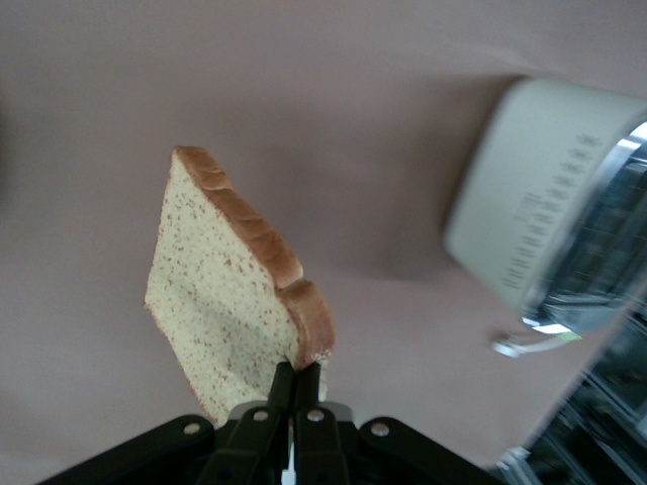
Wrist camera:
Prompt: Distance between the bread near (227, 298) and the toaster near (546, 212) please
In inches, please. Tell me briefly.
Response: Looks like 13.3 inches.

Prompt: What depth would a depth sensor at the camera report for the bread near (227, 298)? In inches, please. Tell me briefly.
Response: The camera is 6.7 inches from the bread near (227, 298).

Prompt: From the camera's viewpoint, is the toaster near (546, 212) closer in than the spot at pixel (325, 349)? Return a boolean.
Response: False

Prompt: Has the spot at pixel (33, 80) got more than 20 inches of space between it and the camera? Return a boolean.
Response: False

